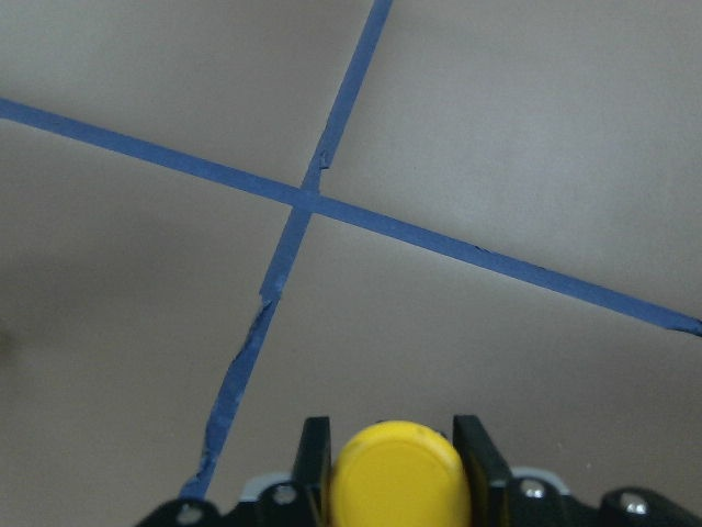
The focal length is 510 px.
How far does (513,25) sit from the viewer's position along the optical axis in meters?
0.292

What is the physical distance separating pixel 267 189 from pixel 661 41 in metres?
0.248

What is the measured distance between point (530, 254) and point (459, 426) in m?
0.125

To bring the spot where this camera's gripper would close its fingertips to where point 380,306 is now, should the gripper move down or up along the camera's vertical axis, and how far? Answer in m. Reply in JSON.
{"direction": "up", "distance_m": 0.038}

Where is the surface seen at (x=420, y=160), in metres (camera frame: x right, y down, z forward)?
(0.034, -0.052, 0.260)

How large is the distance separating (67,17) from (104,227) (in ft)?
0.408

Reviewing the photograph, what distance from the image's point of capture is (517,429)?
0.730 ft

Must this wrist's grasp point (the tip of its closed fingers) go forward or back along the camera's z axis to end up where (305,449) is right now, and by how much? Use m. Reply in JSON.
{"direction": "back", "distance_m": 0.024}

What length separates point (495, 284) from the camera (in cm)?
24.3

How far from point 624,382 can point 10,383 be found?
0.879 feet

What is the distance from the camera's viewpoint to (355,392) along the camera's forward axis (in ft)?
0.728

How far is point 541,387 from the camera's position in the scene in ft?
0.752

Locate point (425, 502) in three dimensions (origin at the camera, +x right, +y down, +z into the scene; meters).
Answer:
(0.019, 0.062, 0.132)

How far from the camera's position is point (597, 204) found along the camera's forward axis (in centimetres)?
26.0

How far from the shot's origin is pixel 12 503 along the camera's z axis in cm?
19.8

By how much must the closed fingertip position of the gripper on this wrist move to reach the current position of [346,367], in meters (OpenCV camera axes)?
(-0.015, -0.012, 0.065)

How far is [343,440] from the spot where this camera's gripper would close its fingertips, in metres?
0.059

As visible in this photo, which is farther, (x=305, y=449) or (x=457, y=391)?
(x=457, y=391)

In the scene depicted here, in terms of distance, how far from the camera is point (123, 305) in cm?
22.5

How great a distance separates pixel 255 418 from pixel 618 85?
0.261 meters

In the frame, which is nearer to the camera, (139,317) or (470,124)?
(139,317)

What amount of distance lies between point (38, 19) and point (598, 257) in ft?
1.027

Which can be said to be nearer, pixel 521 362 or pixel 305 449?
pixel 305 449

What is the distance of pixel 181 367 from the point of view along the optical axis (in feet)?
0.720

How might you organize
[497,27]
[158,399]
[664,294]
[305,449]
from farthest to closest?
[497,27] → [664,294] → [158,399] → [305,449]

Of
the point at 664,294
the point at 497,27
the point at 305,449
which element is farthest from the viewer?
the point at 497,27

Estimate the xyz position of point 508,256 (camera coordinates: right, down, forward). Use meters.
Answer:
(0.075, -0.003, 0.247)
